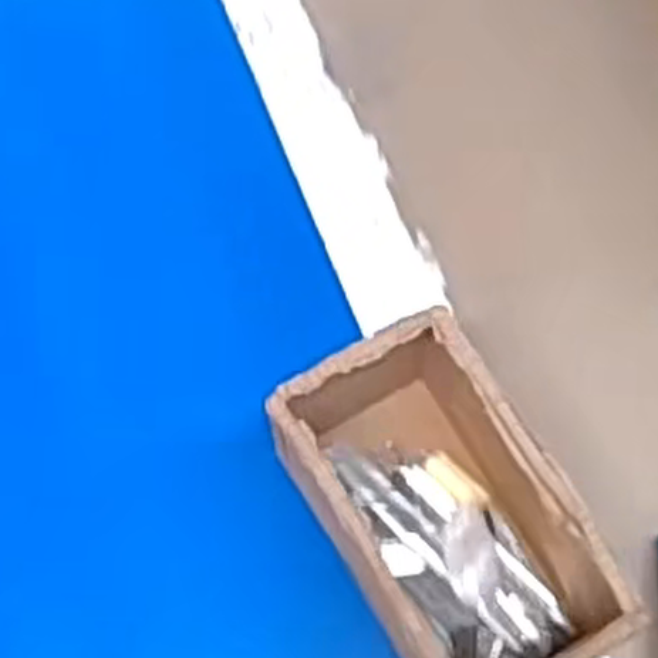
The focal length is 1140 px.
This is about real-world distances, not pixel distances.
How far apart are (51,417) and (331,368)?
0.997m

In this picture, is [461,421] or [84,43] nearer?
[461,421]

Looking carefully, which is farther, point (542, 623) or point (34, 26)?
point (34, 26)

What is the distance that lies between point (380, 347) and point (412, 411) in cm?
20.9

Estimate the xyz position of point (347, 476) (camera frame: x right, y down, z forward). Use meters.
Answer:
(0.024, 0.195, 1.489)

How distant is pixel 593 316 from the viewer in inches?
64.41

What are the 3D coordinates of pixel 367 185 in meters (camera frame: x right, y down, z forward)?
(0.056, -0.207, 1.657)

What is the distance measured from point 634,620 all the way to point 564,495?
15.4 cm

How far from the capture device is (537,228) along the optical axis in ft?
5.367

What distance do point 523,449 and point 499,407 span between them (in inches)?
2.21

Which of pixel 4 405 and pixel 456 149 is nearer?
pixel 456 149

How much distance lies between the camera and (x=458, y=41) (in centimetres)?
166.1

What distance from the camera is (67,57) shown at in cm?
204.3

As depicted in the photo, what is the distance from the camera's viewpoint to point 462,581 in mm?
1397

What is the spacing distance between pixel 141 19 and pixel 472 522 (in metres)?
1.134

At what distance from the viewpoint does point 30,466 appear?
2.166 m

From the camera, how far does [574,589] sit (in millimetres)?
1427

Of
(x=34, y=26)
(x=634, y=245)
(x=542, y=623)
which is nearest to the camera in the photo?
(x=542, y=623)

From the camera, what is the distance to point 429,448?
59.18 inches

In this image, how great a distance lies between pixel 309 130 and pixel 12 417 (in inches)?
33.83

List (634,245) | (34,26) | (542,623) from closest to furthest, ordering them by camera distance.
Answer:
(542,623)
(634,245)
(34,26)

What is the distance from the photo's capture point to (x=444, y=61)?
1.666 metres

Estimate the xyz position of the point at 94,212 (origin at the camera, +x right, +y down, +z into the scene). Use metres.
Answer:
(-0.442, -0.219, 2.158)
